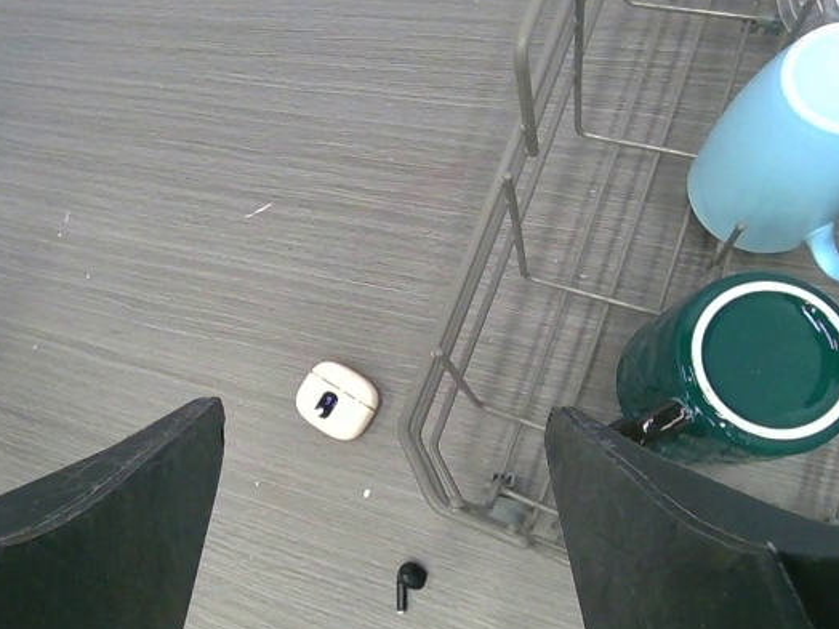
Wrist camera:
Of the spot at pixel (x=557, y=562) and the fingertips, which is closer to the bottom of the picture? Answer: The spot at pixel (x=557, y=562).
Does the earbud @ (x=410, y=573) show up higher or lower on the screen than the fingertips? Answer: Lower.
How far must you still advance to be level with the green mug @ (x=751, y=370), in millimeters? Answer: 81
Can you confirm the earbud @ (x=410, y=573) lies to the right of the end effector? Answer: Yes.
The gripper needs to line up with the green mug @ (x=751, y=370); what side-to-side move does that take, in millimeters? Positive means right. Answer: 157
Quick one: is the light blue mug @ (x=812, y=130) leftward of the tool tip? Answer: No.
